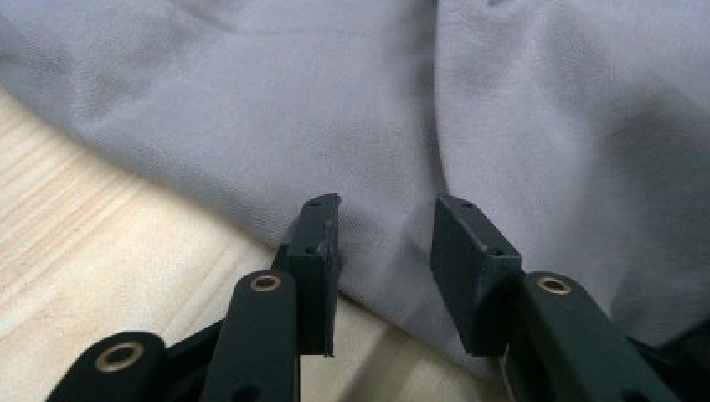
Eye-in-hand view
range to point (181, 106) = 12.4 centimetres
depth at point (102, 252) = 11.1 centimetres
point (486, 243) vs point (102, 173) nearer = Point (486, 243)
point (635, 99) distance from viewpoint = 12.4 centimetres
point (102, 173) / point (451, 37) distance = 13.6 centimetres
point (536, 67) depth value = 14.1 centimetres
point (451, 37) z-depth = 14.1 centimetres
